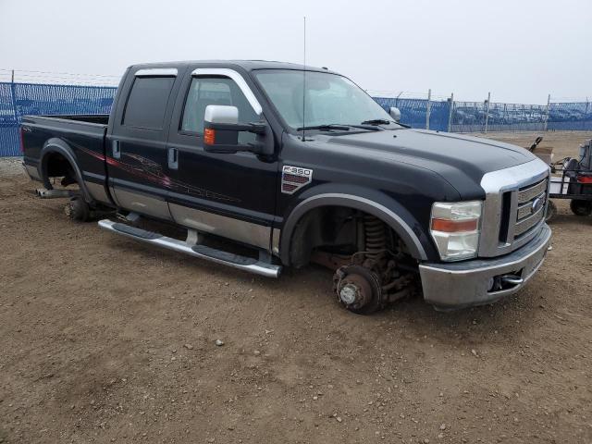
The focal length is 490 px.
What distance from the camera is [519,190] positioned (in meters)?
3.27

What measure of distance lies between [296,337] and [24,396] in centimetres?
172

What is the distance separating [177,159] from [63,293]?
152 cm

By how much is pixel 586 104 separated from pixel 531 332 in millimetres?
34515

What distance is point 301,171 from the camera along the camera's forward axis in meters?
3.63

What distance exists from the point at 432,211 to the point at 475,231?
310 millimetres

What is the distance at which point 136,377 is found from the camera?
300 centimetres

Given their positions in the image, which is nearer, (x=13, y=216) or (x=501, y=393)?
(x=501, y=393)

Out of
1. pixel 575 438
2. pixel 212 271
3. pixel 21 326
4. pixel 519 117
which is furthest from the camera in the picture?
pixel 519 117

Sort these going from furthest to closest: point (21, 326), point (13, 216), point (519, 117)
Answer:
point (519, 117), point (13, 216), point (21, 326)

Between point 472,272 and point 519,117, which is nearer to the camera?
point 472,272

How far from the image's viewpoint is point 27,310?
12.7 feet

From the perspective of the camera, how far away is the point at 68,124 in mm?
5684

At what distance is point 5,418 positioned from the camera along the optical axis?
8.68 ft

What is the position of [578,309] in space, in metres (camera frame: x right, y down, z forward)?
(2.25, 0.70, 3.89)

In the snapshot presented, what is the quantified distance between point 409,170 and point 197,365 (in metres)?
1.86

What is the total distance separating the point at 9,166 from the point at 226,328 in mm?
9502

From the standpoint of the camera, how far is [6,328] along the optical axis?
11.8ft

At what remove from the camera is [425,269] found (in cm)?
314

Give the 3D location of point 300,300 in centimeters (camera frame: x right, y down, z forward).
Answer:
(3, 65, 405)

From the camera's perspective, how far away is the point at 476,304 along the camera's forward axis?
3215 millimetres

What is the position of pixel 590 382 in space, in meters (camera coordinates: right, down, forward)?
(1.79, 0.98, 2.97)
